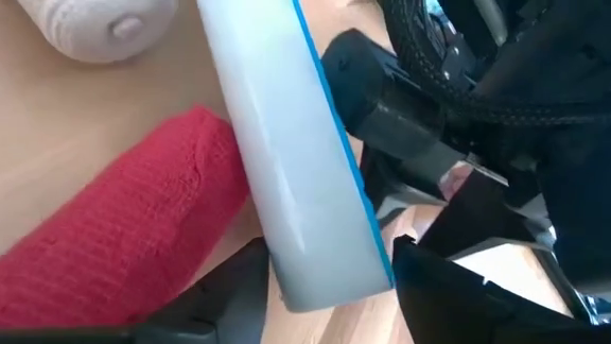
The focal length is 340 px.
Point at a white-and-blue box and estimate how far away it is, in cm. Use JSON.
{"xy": [323, 281], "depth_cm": 10.0}
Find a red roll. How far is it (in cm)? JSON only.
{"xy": [97, 234], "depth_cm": 8.4}
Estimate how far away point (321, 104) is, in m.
0.10
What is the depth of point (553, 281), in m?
0.49
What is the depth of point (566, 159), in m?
0.12
